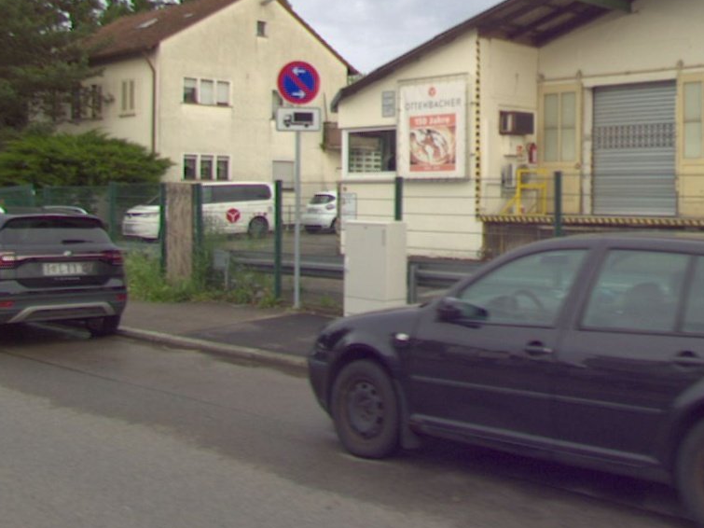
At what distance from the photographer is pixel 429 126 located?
68.4 ft

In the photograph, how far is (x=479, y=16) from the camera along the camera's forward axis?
62.7 ft

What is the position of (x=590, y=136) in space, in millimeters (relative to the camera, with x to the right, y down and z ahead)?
(5440, -2802, 20500)

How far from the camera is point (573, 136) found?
67.3 ft

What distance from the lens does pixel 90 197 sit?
31.4m

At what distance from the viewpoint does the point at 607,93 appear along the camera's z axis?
20097 mm

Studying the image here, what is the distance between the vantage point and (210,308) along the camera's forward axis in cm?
1396

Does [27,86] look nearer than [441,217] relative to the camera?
No

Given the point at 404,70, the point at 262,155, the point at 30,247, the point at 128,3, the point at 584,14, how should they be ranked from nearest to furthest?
1. the point at 30,247
2. the point at 584,14
3. the point at 404,70
4. the point at 262,155
5. the point at 128,3

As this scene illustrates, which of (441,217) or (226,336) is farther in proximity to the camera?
(441,217)

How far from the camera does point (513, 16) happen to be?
62.2ft

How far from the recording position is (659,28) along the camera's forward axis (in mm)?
18617

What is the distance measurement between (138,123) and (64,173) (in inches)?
201

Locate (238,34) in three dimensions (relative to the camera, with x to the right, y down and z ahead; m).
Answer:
(-4.26, -8.55, 36.19)

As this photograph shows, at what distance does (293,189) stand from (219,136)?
390 centimetres

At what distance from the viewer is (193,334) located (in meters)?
11.6

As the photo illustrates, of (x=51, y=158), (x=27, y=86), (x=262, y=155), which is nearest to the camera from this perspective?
(x=51, y=158)

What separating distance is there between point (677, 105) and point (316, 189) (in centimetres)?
2220

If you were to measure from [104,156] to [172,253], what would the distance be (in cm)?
1708

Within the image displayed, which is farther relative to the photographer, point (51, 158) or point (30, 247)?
point (51, 158)

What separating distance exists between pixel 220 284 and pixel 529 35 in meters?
9.85

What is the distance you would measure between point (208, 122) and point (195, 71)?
186 cm

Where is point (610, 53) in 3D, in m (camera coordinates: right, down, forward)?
(5.66, -4.47, 19.58)
